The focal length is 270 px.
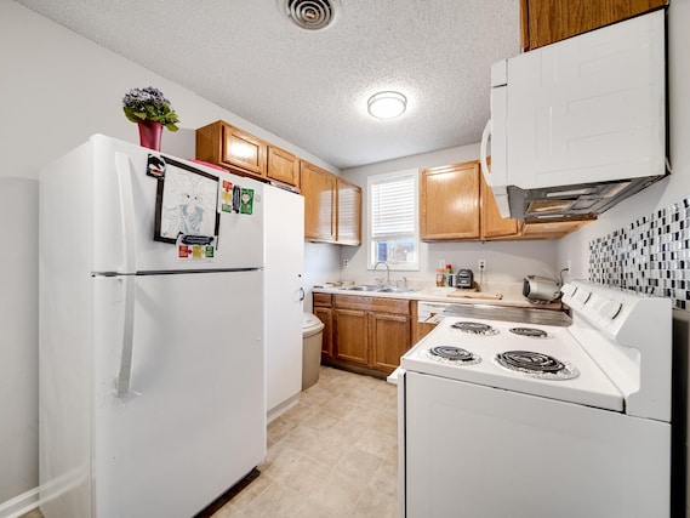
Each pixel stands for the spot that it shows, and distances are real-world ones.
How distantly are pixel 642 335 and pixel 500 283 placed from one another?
2.44m

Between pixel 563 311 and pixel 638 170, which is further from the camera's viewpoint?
pixel 563 311

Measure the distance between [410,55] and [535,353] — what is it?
1844mm

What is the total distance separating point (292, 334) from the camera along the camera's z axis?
2.34m

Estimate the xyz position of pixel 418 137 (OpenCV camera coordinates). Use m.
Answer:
(0.81, -1.30, 2.89)

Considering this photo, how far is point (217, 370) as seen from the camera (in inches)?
55.2

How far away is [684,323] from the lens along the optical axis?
629mm

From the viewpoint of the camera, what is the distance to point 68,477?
120 centimetres

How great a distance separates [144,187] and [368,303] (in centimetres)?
222

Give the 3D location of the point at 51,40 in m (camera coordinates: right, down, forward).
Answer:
(-1.62, -1.21, 1.59)

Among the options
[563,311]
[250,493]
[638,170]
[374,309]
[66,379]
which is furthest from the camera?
[374,309]

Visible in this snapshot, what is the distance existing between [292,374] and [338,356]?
876mm

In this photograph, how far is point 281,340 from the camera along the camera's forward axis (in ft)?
7.35

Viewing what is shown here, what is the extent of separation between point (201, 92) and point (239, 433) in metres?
2.42

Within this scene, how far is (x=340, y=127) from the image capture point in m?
2.71

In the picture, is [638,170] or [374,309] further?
[374,309]

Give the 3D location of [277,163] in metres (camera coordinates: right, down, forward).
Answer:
(-0.62, -0.88, 2.54)

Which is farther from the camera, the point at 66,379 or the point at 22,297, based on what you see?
the point at 22,297

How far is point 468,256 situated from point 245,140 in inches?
101

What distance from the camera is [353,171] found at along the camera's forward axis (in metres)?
3.88

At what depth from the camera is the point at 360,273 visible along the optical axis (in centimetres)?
378

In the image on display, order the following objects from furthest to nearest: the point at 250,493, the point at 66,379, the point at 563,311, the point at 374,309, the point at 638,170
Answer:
the point at 374,309 > the point at 563,311 > the point at 250,493 > the point at 66,379 > the point at 638,170

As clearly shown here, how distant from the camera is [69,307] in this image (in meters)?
1.20
